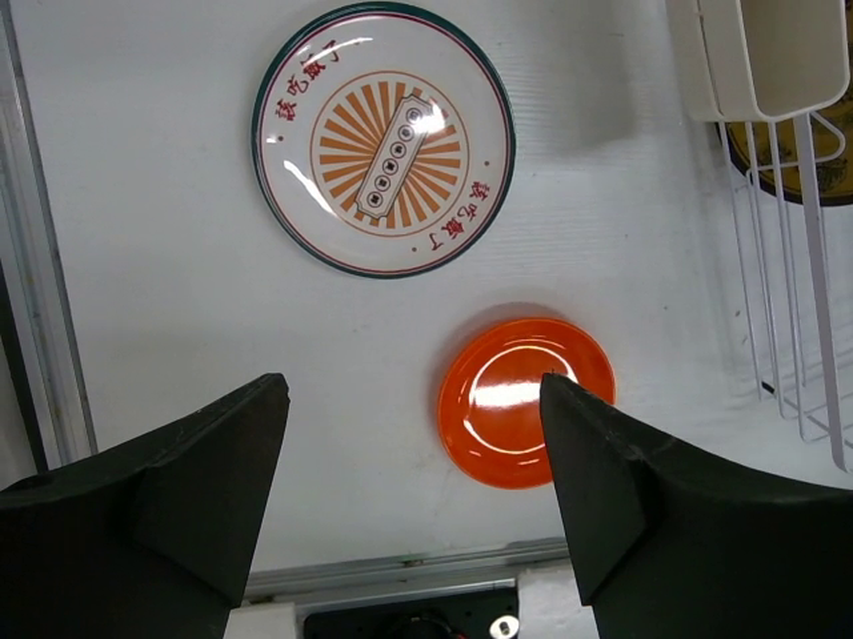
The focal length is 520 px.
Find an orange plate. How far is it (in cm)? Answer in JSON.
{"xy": [489, 426], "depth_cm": 43.2}
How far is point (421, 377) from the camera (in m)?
0.418
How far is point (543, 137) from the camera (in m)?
0.384
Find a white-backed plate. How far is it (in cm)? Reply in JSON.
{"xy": [383, 136], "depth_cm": 36.0}
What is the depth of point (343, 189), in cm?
36.5
